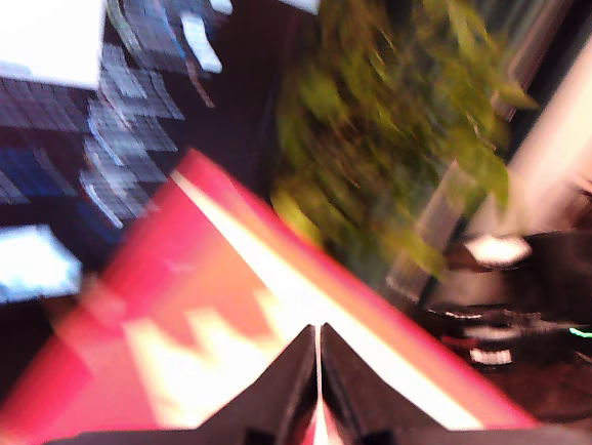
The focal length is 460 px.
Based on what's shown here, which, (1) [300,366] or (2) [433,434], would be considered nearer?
(2) [433,434]

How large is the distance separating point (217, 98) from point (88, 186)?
0.462ft

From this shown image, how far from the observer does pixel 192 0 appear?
384mm

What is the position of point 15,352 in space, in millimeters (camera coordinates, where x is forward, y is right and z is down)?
(469, -281, 131)

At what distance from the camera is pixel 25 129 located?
346 millimetres

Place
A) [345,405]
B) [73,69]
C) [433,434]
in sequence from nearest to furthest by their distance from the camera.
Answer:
[433,434]
[345,405]
[73,69]

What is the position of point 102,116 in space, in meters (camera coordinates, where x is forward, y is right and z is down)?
(0.380, -0.154, -0.085)

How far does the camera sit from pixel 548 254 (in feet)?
1.326

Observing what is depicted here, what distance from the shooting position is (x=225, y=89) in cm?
44.7

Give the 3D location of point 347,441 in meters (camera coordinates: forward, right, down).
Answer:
(0.086, 0.010, 0.041)

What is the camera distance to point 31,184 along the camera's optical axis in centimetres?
36.8

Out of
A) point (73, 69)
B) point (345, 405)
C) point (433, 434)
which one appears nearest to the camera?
point (433, 434)

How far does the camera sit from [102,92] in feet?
1.223

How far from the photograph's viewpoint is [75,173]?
387 millimetres

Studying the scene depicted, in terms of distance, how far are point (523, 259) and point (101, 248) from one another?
1.266ft

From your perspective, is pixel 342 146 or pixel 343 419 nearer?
pixel 343 419

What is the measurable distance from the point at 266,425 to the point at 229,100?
411mm

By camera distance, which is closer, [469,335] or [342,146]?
[469,335]

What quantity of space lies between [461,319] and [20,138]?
0.377 metres

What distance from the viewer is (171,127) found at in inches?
16.82

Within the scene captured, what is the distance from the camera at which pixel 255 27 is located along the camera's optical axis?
435 millimetres

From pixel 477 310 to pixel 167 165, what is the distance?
1.032 feet

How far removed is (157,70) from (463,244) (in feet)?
1.032
